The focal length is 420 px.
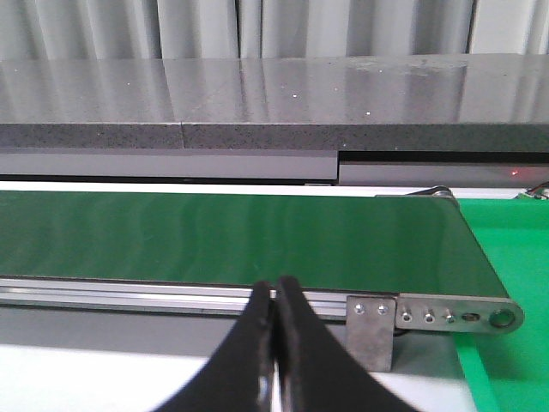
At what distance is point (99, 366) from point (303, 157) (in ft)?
1.211

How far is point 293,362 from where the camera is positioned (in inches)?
2.98

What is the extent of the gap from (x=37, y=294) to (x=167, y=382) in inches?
4.73

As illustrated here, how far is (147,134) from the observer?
1.931 feet

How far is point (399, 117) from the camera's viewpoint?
575mm

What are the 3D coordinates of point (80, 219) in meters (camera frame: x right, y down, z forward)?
(-0.188, 0.021, 0.402)

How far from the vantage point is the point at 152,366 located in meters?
0.329

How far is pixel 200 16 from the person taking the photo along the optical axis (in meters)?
1.030

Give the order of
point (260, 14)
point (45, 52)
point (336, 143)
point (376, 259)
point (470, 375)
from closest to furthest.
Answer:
point (470, 375), point (376, 259), point (336, 143), point (260, 14), point (45, 52)

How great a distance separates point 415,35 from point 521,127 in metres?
0.582

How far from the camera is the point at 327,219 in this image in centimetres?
38.3

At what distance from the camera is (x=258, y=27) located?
104.0 cm

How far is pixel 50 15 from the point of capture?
106.8cm

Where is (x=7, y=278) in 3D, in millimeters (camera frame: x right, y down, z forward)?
(-206, 62, 322)

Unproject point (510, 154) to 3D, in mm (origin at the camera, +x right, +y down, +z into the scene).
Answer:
(309, -56, 562)

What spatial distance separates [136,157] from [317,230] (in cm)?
36.8

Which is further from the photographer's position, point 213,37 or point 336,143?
point 213,37

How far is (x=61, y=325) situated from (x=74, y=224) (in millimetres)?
90

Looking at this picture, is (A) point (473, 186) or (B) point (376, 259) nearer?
(B) point (376, 259)

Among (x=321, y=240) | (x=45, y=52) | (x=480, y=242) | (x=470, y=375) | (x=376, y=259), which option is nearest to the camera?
(x=470, y=375)

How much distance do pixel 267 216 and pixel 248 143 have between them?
0.213 meters

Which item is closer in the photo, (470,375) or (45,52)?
(470,375)

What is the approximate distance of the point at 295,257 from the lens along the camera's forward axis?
0.332 m
